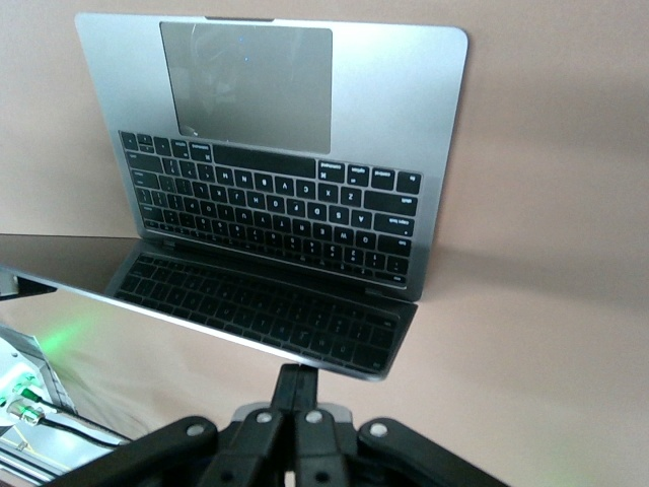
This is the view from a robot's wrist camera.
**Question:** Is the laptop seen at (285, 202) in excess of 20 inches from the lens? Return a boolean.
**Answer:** false

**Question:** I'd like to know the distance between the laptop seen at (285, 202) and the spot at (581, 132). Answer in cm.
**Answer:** roughly 21.3 centimeters

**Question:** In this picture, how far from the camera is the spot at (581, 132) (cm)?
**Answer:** roughly 23.7 centimeters

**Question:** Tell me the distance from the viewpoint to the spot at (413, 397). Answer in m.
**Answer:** roughly 0.412 meters

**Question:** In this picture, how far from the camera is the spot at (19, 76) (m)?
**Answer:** roughly 0.369 meters

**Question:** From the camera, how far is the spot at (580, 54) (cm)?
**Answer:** roughly 21.8 centimeters

